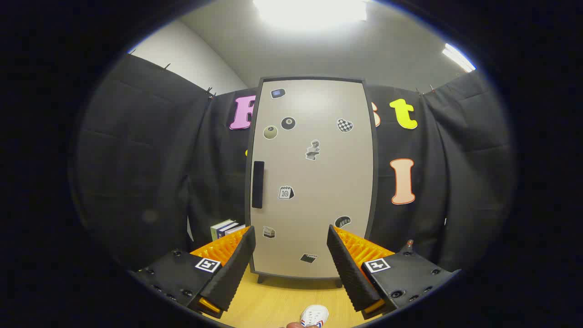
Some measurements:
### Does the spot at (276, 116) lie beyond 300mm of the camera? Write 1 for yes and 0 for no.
1

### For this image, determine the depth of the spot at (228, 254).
87mm

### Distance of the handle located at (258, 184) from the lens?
411mm

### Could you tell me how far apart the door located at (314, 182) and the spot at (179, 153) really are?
997mm

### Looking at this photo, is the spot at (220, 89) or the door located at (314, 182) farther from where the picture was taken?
the spot at (220, 89)

